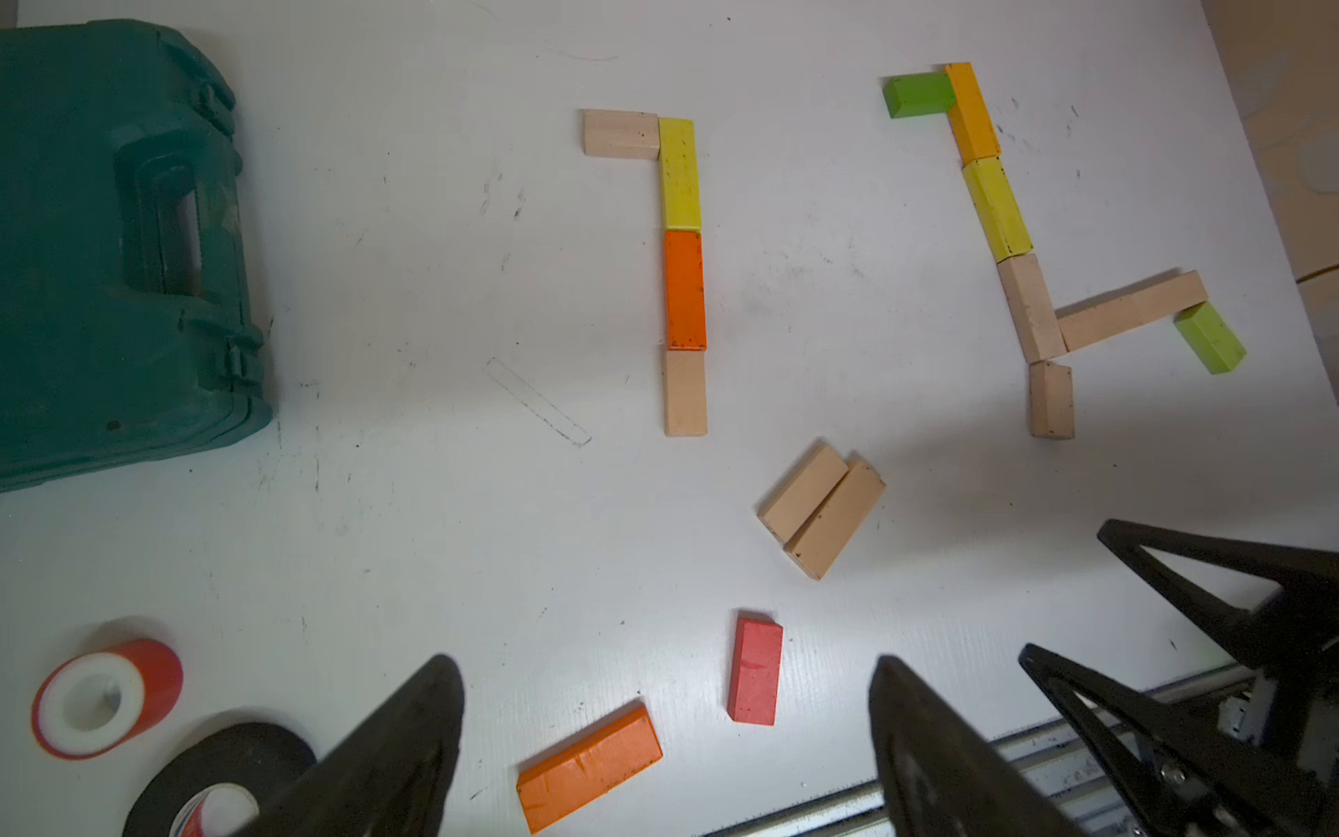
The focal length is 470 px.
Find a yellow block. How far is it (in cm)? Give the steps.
Position in the image: (676, 129)
Edge pixels: (675, 118), (683, 230)
Span in the image = √((683 - 675)² + (230 - 118)²) = 112 px
Physical span ≈ 9.0 cm
Depth = focal length · physical span / span in the image = 470 · 9.0 / 112 = 37.8 cm
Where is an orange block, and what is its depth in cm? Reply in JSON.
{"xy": [569, 780], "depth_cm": 28.9}
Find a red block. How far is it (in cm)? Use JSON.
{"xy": [755, 678], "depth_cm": 31.6}
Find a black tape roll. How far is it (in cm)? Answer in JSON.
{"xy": [258, 757], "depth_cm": 25.9}
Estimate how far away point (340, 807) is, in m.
0.06
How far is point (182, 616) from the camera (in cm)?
27.7
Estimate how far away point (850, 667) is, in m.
0.34
